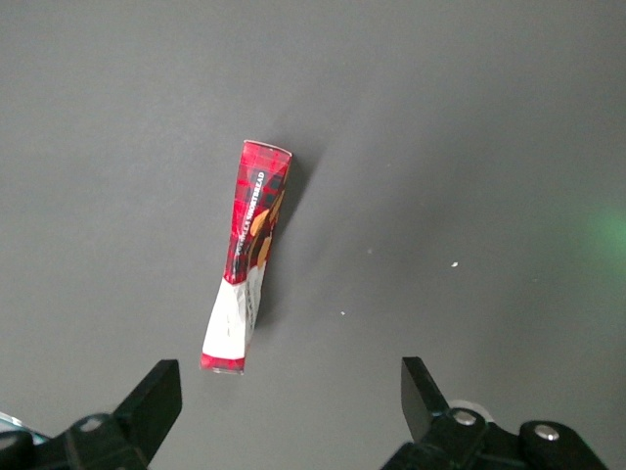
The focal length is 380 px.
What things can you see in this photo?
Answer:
A red and white tartan package, black gripper fingers, a plain surface with a few small white specks, and part of a clear or bluish object at the lower left edge
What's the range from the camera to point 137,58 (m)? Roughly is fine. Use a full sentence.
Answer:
The z-distance from the camera to point 137,58 is 0.38 m.
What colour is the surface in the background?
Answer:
The surface is grey.
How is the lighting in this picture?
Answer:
Dim and uneven, with soft shadows
